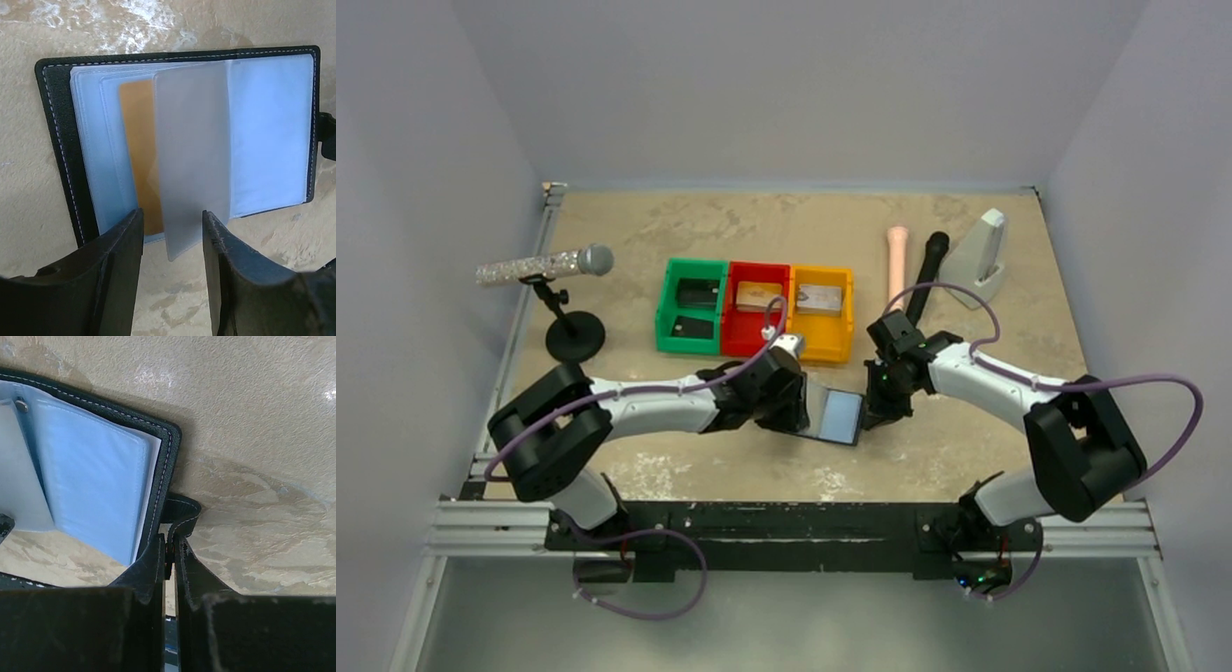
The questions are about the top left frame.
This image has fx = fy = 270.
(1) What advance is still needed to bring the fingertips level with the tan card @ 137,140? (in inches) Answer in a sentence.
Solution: The tan card @ 137,140 lies ahead of the gripper tips, along the gripper axis, by 0.8 inches.
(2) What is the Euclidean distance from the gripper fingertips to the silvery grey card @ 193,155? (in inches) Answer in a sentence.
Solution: The straight-line distance between the gripper tips and the silvery grey card @ 193,155 is 1.4 inches.
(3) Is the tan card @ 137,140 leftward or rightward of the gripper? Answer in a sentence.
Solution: To line up with the tan card @ 137,140, the gripper must shift left.
